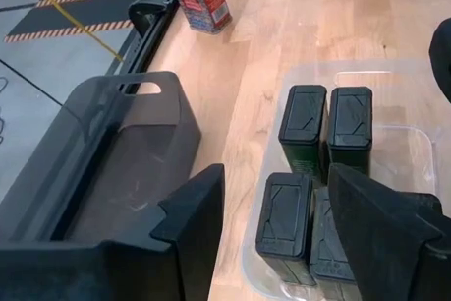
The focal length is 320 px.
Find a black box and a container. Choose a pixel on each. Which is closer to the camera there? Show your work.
Black box: at (285, 223), depth ≈ 20.1 cm
Container: at (416, 157), depth ≈ 29.2 cm
Compare the depths: 20.1 < 29.2
Answer: black box
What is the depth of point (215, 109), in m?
0.399
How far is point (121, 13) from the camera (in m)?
2.499
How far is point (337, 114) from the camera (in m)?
0.239
